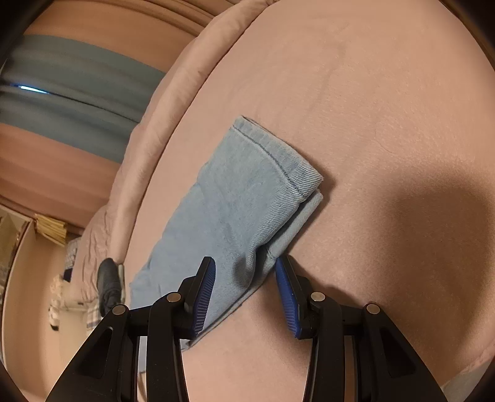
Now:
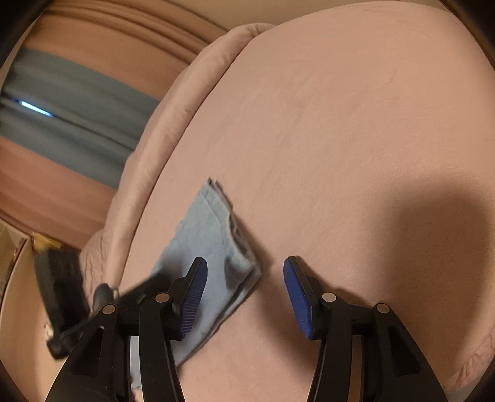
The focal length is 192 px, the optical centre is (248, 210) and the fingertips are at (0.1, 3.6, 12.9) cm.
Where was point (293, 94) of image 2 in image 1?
[330, 38]
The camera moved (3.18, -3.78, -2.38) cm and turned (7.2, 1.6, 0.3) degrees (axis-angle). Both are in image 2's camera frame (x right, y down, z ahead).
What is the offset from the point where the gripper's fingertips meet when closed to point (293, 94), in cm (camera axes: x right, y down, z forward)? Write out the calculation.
Match in image 1: (330, 38)
Lens distortion: too large to triangulate
Depth by eye ≈ 17.0 cm
Right of the camera ≈ 4.7 cm
Down from the camera ≈ -12.0 cm
From the fingertips = (right, down, depth) − fingertips = (4.7, -12.0, 17.0) − (0.1, 3.6, 12.9) = (4.6, -15.6, 4.1) cm
Would closing now pinch that exact spot? no
